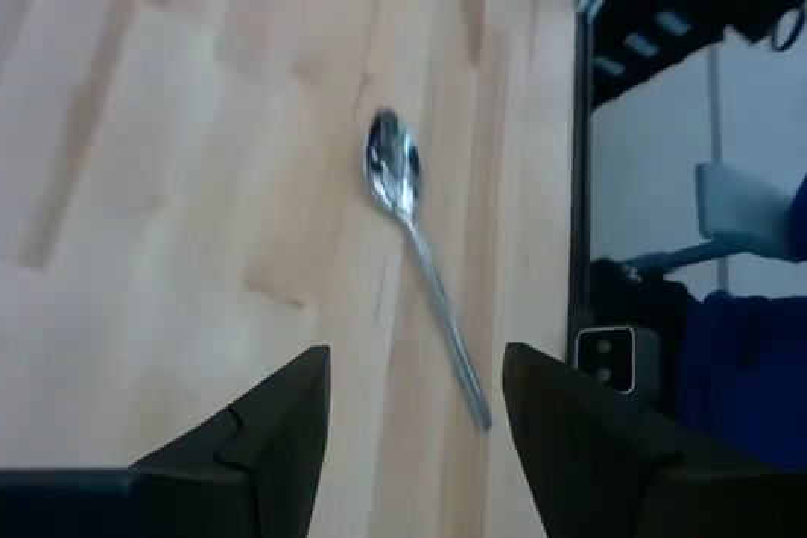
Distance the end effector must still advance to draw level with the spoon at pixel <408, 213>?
20.2 cm forward.
